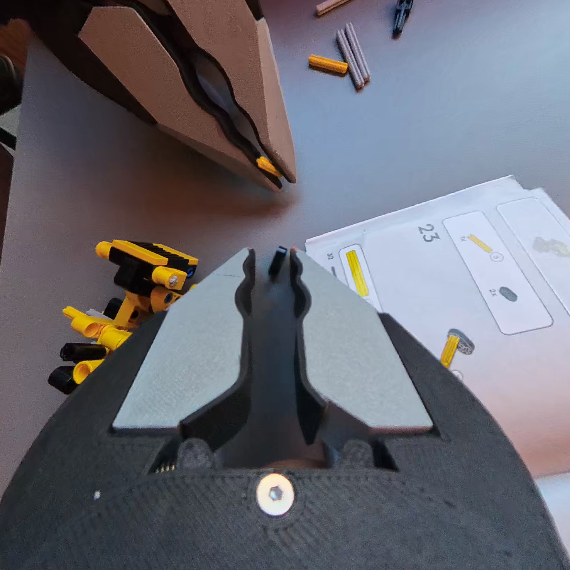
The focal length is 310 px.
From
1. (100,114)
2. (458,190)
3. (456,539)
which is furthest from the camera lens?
(100,114)

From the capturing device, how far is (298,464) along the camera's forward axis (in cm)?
13.7

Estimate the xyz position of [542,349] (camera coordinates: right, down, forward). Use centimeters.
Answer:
(8.9, 2.2, 11.2)

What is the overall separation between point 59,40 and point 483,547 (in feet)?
0.644

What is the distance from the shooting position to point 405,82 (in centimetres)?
16.8

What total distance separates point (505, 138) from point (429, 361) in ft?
0.440

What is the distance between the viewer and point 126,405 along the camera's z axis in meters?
0.067

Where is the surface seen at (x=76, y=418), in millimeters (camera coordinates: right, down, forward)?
(-44, 28, 64)

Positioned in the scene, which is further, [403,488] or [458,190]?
[458,190]

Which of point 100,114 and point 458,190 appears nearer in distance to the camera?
point 458,190

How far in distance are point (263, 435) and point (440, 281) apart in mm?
102

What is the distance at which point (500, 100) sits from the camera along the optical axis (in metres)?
0.157

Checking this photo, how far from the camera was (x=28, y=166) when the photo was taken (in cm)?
20.6

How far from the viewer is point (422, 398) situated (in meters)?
0.072

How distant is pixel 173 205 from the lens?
179 mm

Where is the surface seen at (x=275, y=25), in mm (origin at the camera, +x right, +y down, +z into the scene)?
(-6, -163, 193)

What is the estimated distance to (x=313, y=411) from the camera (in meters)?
0.072

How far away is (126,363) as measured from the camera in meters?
0.076

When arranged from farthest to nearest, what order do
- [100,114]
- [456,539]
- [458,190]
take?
[100,114] > [458,190] > [456,539]

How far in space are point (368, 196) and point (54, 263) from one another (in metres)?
0.188

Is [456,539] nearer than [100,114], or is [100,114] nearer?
[456,539]

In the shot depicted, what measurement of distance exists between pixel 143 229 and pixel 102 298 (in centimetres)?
4.6

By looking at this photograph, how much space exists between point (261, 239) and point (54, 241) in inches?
5.23
